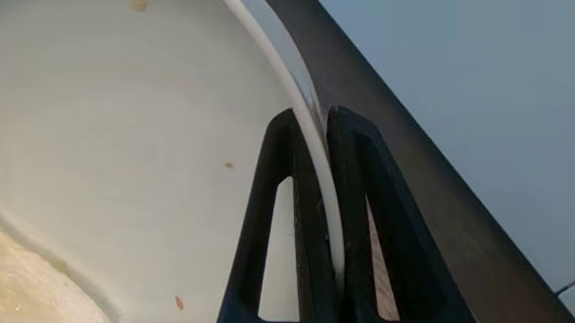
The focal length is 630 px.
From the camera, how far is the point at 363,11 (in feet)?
2.59

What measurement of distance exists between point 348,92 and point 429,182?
178mm

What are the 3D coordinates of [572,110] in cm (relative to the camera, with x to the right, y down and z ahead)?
(25.5, -4.6, 57.3)

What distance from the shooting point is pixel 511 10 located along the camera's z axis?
58.2cm

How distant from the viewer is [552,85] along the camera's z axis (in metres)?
0.58

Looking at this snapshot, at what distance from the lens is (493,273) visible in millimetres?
827

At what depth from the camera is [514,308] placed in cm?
80.8

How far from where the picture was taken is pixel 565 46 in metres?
0.55

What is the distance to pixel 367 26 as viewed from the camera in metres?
0.80

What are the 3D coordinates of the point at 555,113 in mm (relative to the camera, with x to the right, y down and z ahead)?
(247, -45, 591)

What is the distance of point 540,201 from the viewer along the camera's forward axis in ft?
2.18

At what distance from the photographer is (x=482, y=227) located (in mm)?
855

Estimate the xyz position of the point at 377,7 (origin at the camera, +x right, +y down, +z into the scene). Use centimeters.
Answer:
(10.7, -18.5, 76.2)

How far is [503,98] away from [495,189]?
12.6cm
